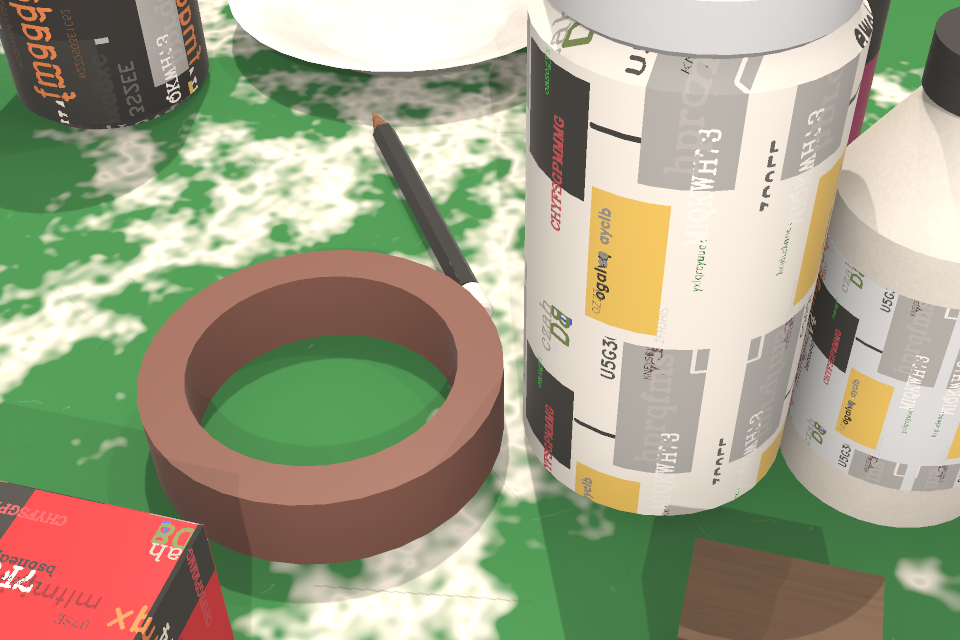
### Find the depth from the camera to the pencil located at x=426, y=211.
About 41.3 centimeters from the camera.

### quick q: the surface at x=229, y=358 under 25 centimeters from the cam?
no

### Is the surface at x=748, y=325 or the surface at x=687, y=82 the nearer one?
That's the surface at x=687, y=82.

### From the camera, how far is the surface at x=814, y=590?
It's about 26.0 centimeters away.

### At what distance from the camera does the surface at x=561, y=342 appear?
It's roughly 29.2 centimeters from the lens.

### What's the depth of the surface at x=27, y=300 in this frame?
I'd estimate 39.4 centimeters.

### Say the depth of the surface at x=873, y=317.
28.1 centimeters or so.

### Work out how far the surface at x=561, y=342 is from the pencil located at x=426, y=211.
Roughly 13.4 centimeters.

